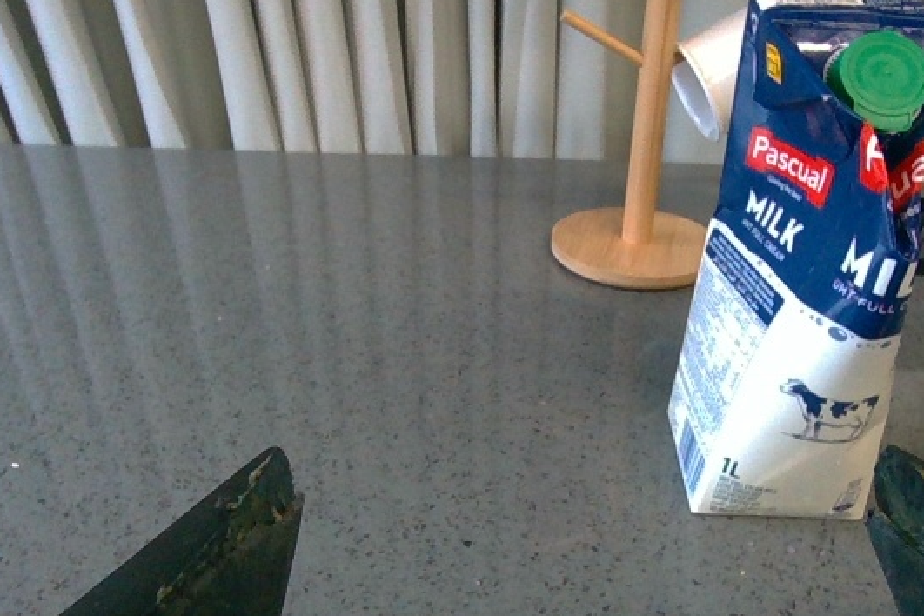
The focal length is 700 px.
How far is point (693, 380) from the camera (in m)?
0.31
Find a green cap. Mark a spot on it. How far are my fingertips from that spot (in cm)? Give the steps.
Where the fingertips would meet: pixel (570, 458), depth ~ 10.2 cm
Green cap: pixel (883, 79), depth ~ 21.6 cm
Forward = object depth - fingertip depth = 21.6 - 10.2 = 11.4 cm
Right of the fingertips ~ 10.8 cm
Down from the fingertips ~ -9.4 cm
Distance = sqrt(forward**2 + right**2 + down**2) = sqrt(11.4**2 + 10.8**2 + (-9.4)**2) = 18.3 cm
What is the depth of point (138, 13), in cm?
66.5
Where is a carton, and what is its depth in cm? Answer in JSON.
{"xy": [778, 406], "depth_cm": 25.2}
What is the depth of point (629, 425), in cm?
35.3
